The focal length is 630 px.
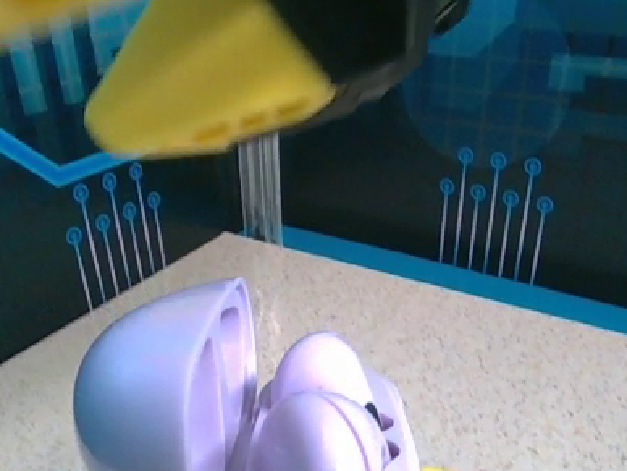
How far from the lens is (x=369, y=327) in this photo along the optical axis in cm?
62.1

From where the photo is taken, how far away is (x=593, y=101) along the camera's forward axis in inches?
23.79

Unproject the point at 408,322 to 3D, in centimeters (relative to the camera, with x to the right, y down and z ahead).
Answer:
(9.5, 8.8, 62.5)

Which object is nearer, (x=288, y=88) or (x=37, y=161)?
(x=288, y=88)

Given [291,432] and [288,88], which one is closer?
[291,432]

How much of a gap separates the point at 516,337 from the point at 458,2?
0.496 m

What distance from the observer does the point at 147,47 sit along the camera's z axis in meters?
0.167

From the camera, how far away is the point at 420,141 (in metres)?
0.718

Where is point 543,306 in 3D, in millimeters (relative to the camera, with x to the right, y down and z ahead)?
(246, 76, 664)

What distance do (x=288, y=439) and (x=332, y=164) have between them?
741mm

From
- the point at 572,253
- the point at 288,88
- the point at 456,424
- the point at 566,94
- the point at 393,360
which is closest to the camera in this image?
the point at 288,88

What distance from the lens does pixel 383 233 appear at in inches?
31.15

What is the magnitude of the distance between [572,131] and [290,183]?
1.186 feet

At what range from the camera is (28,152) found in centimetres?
56.9

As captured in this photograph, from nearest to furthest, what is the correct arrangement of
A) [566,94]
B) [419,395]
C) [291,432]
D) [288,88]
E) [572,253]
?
[291,432] → [288,88] → [419,395] → [566,94] → [572,253]

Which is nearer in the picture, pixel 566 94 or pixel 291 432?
pixel 291 432

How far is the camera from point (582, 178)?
0.635 m

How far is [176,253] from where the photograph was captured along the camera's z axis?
2.489 feet

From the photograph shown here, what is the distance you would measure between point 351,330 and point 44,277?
0.987 feet

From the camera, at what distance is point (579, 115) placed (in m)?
0.616

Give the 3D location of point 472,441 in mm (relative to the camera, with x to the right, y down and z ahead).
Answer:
(123, 158, 473)

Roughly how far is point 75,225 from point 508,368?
43.5 centimetres
